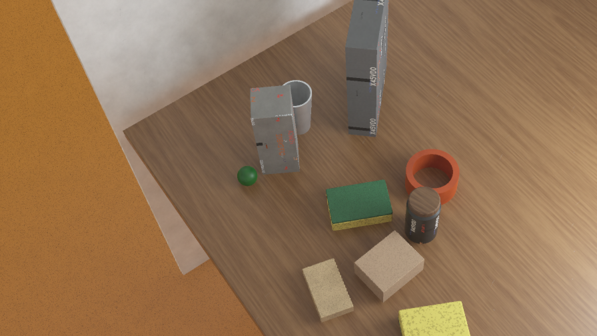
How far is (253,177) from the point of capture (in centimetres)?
153.5

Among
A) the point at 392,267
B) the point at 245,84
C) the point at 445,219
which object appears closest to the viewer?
the point at 392,267

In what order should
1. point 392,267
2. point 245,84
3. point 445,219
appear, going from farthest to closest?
point 245,84 > point 445,219 > point 392,267

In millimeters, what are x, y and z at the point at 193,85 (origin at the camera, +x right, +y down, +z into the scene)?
(-232, -184, 1755)

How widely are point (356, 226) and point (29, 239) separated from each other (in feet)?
4.42

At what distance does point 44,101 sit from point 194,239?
88.1 cm

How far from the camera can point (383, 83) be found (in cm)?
165.0

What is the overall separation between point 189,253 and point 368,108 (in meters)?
0.94

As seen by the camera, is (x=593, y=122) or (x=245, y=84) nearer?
(x=593, y=122)

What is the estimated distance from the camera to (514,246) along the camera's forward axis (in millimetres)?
1450

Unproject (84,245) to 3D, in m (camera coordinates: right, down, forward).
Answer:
(-0.653, 0.235, 2.423)

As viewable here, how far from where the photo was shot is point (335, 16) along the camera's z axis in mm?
1780

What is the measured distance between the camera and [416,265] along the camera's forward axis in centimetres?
139.6

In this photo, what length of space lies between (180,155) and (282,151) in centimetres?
23.4

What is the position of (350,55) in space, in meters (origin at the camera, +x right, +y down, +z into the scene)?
(0.091, -0.199, 1.396)

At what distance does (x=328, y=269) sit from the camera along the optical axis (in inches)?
56.30

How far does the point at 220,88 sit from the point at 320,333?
590 millimetres

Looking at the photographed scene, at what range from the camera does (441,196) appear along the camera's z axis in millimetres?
1476

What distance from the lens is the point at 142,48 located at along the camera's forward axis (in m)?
1.58

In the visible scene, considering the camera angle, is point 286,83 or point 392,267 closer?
point 392,267

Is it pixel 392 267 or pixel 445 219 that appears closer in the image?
pixel 392 267

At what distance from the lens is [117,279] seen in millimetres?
2353

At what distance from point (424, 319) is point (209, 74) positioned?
0.74 m
